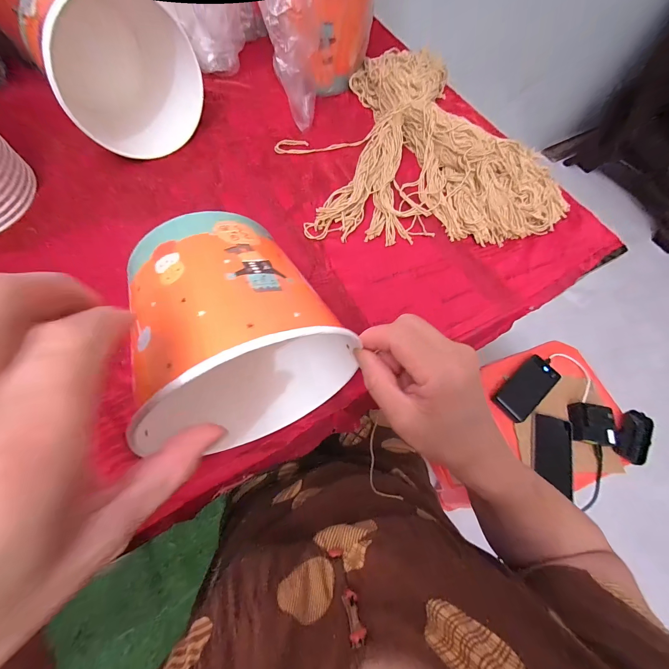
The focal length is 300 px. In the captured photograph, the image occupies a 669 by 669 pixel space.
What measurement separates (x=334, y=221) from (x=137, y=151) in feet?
0.93

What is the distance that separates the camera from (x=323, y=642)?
0.19m

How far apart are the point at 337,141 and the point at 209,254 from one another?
0.36 m

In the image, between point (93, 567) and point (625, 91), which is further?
point (625, 91)

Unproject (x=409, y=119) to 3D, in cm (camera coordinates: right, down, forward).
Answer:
(11.1, -31.5, 44.7)

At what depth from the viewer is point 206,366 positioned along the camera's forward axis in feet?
0.48

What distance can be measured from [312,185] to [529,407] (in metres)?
0.62

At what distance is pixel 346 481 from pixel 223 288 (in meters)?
0.30

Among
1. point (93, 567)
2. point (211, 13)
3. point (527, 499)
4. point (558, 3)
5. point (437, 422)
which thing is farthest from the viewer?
point (558, 3)

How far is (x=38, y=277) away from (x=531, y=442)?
0.76m

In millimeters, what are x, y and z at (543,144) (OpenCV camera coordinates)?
(1250, -1133, 1819)

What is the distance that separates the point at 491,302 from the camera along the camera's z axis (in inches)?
14.30

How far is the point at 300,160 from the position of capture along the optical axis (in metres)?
0.44

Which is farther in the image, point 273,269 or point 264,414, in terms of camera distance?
point 264,414

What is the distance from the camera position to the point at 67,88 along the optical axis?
33.2 cm

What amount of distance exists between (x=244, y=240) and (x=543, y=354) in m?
0.74

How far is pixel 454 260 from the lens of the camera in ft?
1.27

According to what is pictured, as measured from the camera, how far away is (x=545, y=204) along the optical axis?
0.41 m

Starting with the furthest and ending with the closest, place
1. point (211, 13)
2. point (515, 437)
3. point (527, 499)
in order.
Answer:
point (515, 437) → point (211, 13) → point (527, 499)

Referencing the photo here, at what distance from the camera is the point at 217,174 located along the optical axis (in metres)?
0.42

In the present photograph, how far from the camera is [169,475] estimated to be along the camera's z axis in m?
0.13

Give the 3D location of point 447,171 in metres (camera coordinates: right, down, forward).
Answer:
(0.162, -0.235, 0.439)
